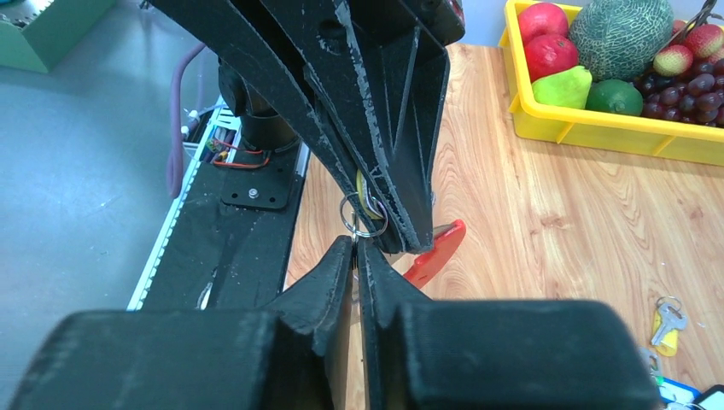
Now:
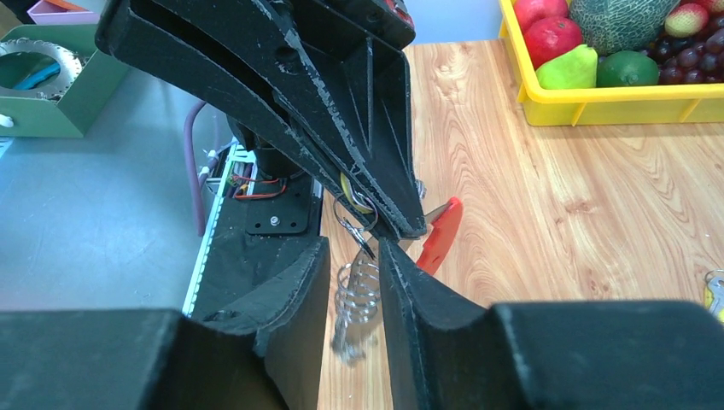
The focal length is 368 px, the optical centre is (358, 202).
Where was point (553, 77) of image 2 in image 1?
[547, 92]
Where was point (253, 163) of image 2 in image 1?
[236, 130]
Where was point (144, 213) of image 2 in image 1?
[111, 165]
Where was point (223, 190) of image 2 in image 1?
[201, 154]
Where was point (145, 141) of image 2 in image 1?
[120, 89]
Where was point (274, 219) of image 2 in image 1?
[253, 191]
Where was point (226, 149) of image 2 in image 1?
[209, 111]
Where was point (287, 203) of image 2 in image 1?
[268, 177]
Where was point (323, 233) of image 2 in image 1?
[301, 213]
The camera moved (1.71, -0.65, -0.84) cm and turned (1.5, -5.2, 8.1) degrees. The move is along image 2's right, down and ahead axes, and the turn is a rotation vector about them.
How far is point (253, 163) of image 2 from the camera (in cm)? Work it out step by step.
In image 1: (236, 130)
Lens distortion: small
With the camera's turn undone = (236, 130) rotated by (-1.5, 5.2, -8.1) degrees = (265, 157)
Disparity in x = 265 − 253 = 12 px
Pixels from centre = 265 − 358 = -93 px
Depth = (focal length × move right − pixels from centre × move ahead) / disparity = (368 × 1.71 − (-93) × (-0.84)) / 12 = (629.28 − 78.12) / 12 = 551.16 / 12 = 45.9 cm
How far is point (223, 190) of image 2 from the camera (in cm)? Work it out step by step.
In image 1: (201, 154)
Lens distortion: small
With the camera's turn undone = (201, 154) rotated by (-1.5, 5.2, -8.1) degrees = (235, 185)
Disparity in x = 235 − 223 = 12 px
Pixels from centre = 235 − 358 = -123 px
Depth = (focal length × move right − pixels from centre × move ahead) / disparity = (368 × 1.71 − (-123) × (-0.84)) / 12 = (629.28 − 103.32) / 12 = 525.96 / 12 = 43.8 cm
